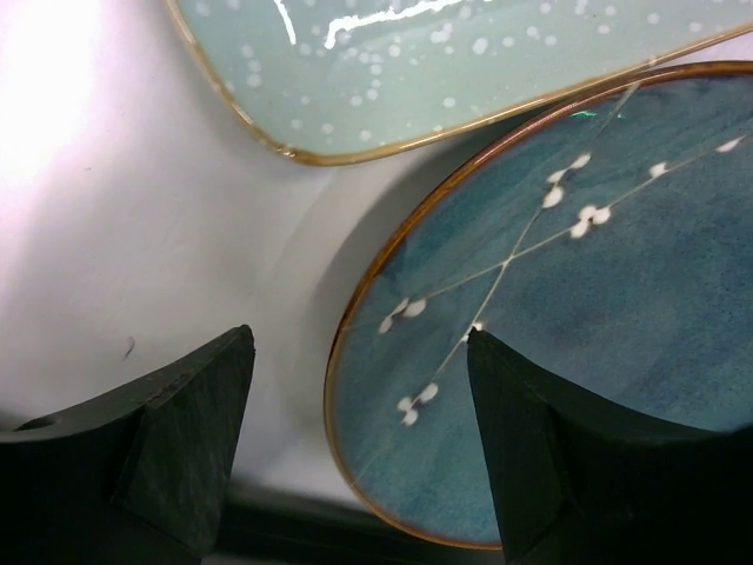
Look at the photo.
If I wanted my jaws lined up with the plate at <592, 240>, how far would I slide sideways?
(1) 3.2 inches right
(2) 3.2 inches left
(1)
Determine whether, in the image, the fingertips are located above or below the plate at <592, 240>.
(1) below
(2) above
(1)
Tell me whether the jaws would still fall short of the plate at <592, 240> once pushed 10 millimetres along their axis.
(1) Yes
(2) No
(1)
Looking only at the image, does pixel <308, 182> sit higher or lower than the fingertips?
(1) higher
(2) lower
(1)
